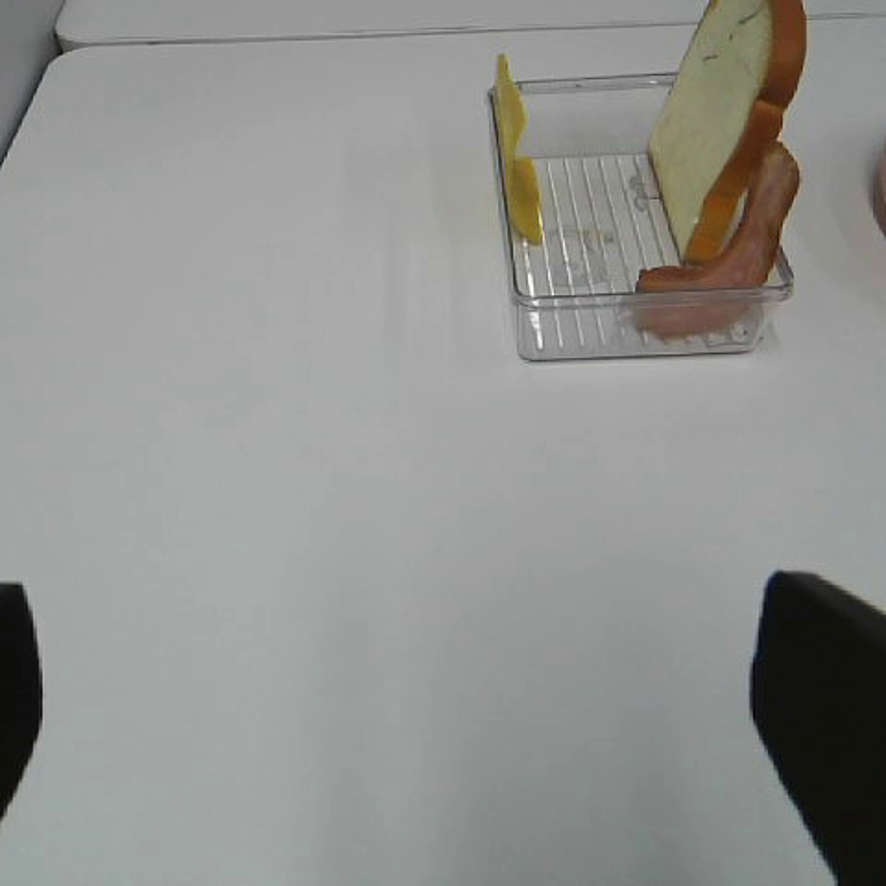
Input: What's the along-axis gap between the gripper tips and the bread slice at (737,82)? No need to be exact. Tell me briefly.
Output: Around 38 centimetres to go.
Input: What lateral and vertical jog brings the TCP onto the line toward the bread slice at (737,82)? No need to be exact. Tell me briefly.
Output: Approximately 18 centimetres to the right and 6 centimetres up.
